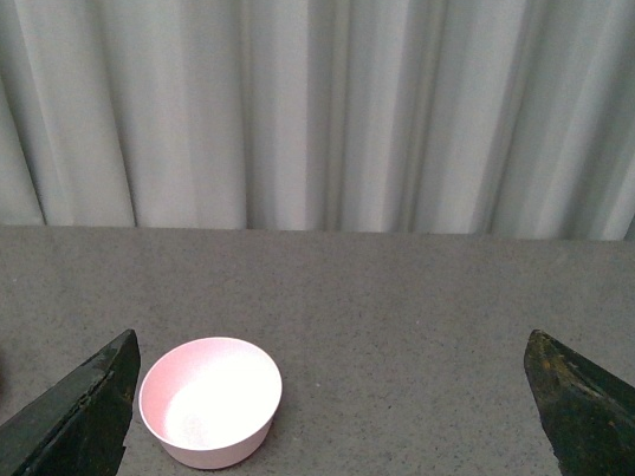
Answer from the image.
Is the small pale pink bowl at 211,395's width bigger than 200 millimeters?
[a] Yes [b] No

b

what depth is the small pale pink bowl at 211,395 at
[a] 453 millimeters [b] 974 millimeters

a

